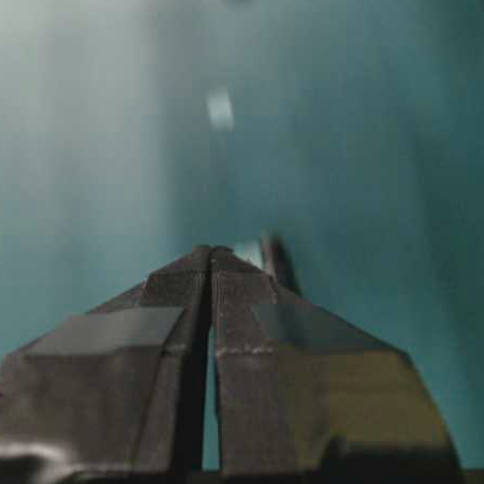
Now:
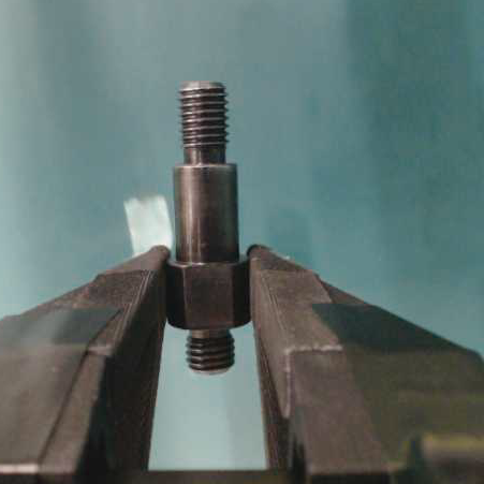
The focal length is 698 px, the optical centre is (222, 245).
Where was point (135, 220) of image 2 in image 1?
[237, 252]
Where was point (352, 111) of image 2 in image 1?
[360, 194]
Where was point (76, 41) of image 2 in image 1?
[209, 157]
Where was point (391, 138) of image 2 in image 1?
[382, 209]
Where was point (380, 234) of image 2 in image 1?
[378, 261]
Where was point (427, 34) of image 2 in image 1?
[399, 155]
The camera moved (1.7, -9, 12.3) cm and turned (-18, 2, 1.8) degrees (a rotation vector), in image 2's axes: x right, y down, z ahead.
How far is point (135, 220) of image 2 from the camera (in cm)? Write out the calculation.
In image 1: (237, 252)
Lens distortion: small
Without the rotation = (237, 252) rotated by (18, -2, -1.8) degrees = (209, 26)
Disparity in y = 26 − 220 = -194 px
Pixels from centre = 26 − 245 = -219 px
Depth = (focal length × move down − pixels from centre × move ahead) / disparity = (698 × (-9) − (-219) × 12.3) / (-194) = (-6282 − (-2693.7)) / (-194) = -3588.3 / (-194) = 18.5 cm
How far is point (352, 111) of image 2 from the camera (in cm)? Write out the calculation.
In image 1: (360, 194)
Lens distortion: small
Without the rotation = (360, 194) rotated by (18, -2, -1.8) degrees = (339, -43)
Disparity in y = -43 − 111 = -154 px
Pixels from centre = -43 − 245 = -288 px
Depth = (focal length × move down − pixels from centre × move ahead) / disparity = (698 × (-9) − (-288) × 12.3) / (-154) = (-6282 − (-3542.4)) / (-154) = -2739.6 / (-154) = 17.8 cm
